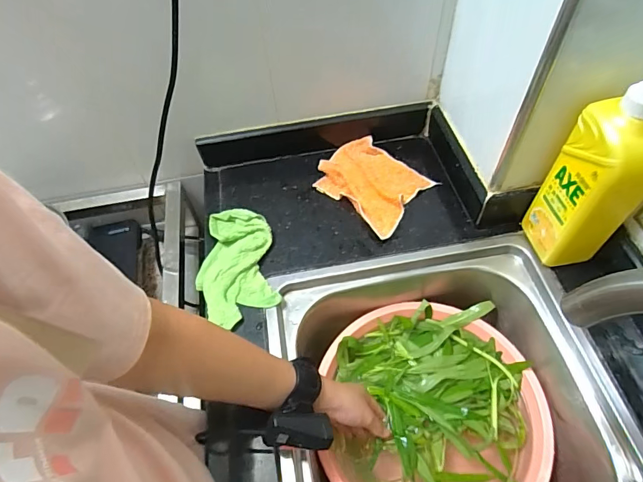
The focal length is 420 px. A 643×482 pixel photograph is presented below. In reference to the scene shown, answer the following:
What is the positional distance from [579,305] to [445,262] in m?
0.34

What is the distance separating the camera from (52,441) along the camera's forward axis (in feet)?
0.78

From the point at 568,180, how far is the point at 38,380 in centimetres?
53.3

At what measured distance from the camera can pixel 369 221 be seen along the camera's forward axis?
0.62m

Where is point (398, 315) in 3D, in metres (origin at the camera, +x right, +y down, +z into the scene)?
(0.118, 0.114, 0.639)

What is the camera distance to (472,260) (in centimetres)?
59.8

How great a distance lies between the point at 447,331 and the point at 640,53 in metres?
0.41

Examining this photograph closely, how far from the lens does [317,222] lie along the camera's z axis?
0.64m

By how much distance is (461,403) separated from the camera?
58.1 cm

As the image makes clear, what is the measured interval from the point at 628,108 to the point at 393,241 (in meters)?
0.31

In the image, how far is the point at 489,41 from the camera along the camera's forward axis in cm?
63.8

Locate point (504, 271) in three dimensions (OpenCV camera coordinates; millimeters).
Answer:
(260, 43, 593)

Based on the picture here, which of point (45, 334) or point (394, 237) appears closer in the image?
point (45, 334)

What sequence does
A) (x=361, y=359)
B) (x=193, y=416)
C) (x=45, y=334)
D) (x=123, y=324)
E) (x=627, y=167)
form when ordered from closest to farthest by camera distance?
1. (x=45, y=334)
2. (x=123, y=324)
3. (x=627, y=167)
4. (x=193, y=416)
5. (x=361, y=359)

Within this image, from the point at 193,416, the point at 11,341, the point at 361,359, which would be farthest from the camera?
the point at 361,359

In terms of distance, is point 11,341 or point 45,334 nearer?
point 11,341

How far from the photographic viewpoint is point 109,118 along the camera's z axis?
2.414ft

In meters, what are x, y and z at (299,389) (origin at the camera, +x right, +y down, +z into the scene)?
(-0.024, 0.162, 0.454)

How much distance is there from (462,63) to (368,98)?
6.69 inches

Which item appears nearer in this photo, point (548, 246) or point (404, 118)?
point (548, 246)

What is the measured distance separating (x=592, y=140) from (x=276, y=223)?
0.42 m

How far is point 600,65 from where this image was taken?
1.491ft

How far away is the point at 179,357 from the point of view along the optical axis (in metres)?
0.35
